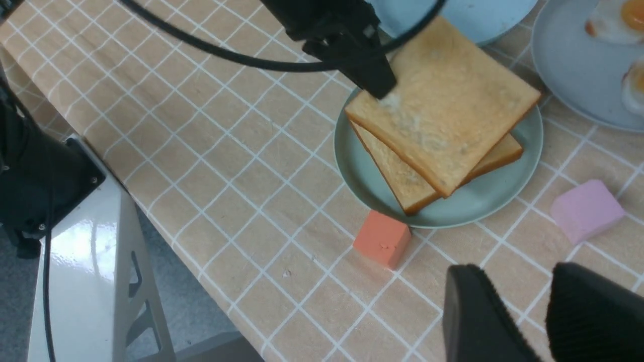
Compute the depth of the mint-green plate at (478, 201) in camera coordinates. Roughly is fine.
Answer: 40cm
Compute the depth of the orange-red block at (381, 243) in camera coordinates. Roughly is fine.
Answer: 37cm
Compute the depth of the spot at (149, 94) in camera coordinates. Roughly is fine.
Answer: 54cm
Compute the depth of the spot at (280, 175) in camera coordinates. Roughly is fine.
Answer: 46cm
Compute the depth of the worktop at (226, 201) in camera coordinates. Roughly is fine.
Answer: 46cm
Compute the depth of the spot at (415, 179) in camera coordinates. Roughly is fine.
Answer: 41cm
